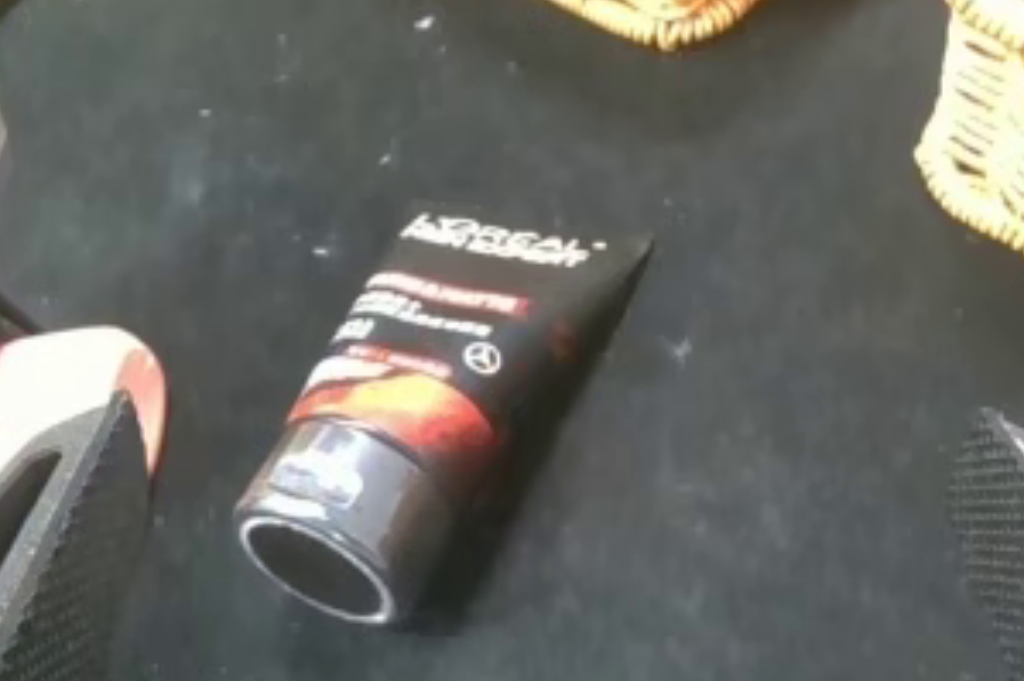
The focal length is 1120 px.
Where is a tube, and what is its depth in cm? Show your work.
Position in the image: (491, 299)
Endpoints: (335, 332), (510, 441)
Apparent size = sqrt((510 - 335)^2 + (441 - 332)^2) = 206 px
Real size: about 5.3 cm
Distance = focal length * real size / apparent size = 1120 * 5.3 / 206 = 28.8 cm
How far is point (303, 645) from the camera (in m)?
0.290
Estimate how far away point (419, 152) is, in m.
0.346
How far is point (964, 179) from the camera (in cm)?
28.1
